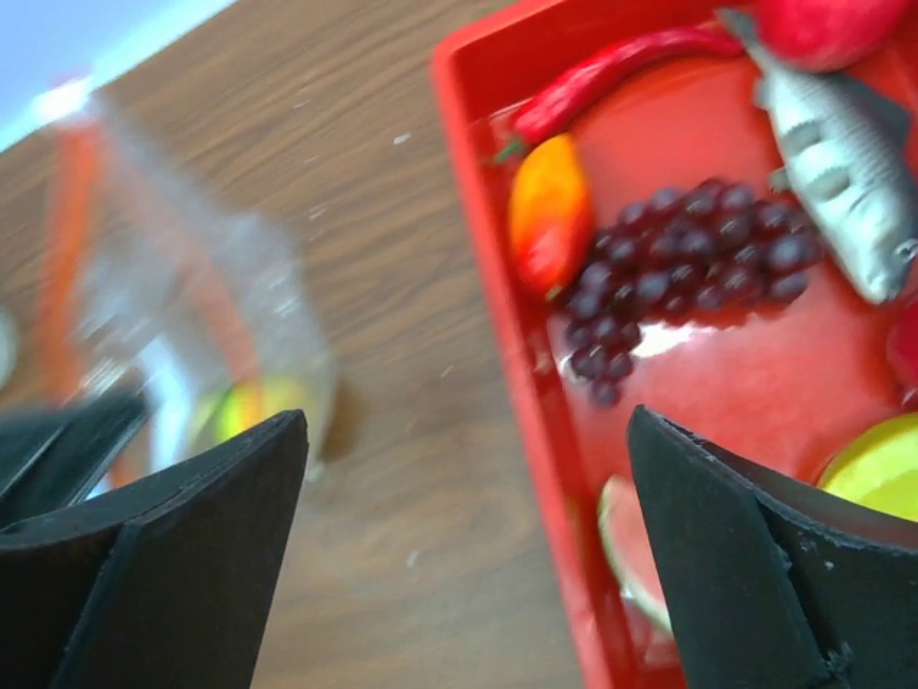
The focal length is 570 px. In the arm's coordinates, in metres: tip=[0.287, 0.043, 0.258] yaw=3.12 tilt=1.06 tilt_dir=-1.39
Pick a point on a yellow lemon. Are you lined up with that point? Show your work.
Yellow lemon: pixel (875, 472)
Going straight down, the gripper lands at: (590, 433)
Offset right in the image ≈ 0.149 m
Offset up in the image ≈ -0.022 m
Image right, in the arm's axes = (cos(yaw), sin(yaw)) = (cos(3.12), sin(3.12)) = (-1.000, 0.022)
Image up, in the arm's axes = (-sin(yaw), cos(yaw)) = (-0.022, -1.000)
Move = offset right × image right + offset up × image up = 0.149 × (-1.000, 0.022) + (-0.022) × (-0.022, -1.000) = (-0.149, 0.025) m
Target = tip + move = (0.287, 0.043) + (-0.149, 0.025) = (0.138, 0.068) m
Distance to move = √((-0.149)² + 0.025²) = 0.151 m
Lined up (within 0.02 m)? 0.151 ≥ 0.02, so no
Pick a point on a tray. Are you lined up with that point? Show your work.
Tray: pixel (782, 386)
Going straight down, the gripper lands at: (590, 433)
Offset right in the image ≈ 0.116 m
Offset up in the image ≈ 0.027 m
Image right, in the arm's axes = (cos(yaw), sin(yaw)) = (cos(3.12), sin(3.12)) = (-1.000, 0.022)
Image up, in the arm's axes = (-sin(yaw), cos(yaw)) = (-0.022, -1.000)
Move = offset right × image right + offset up × image up = 0.116 × (-1.000, 0.022) + 0.027 × (-0.022, -1.000) = (-0.117, -0.024) m
Target = tip + move = (0.287, 0.043) + (-0.117, -0.024) = (0.170, 0.019) m
Distance to move = √((-0.117)² + (-0.024)²) = 0.119 m
Lined up (within 0.02 m)? 0.119 ≥ 0.02, so no
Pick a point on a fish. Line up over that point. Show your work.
Fish: pixel (839, 129)
Going straight down, the gripper lands at: (590, 433)
Offset right in the image ≈ 0.148 m
Offset up in the image ≈ 0.165 m
Image right, in the arm's axes = (cos(yaw), sin(yaw)) = (cos(3.12), sin(3.12)) = (-1.000, 0.022)
Image up, in the arm's axes = (-sin(yaw), cos(yaw)) = (-0.022, -1.000)
Move = offset right × image right + offset up × image up = 0.148 × (-1.000, 0.022) + 0.165 × (-0.022, -1.000) = (-0.152, -0.162) m
Target = tip + move = (0.287, 0.043) + (-0.152, -0.162) = (0.135, -0.119) m
Distance to move = √((-0.152)² + (-0.162)²) = 0.222 m
Lined up before the move (within 0.02 m)? 0.222 ≥ 0.02, so no
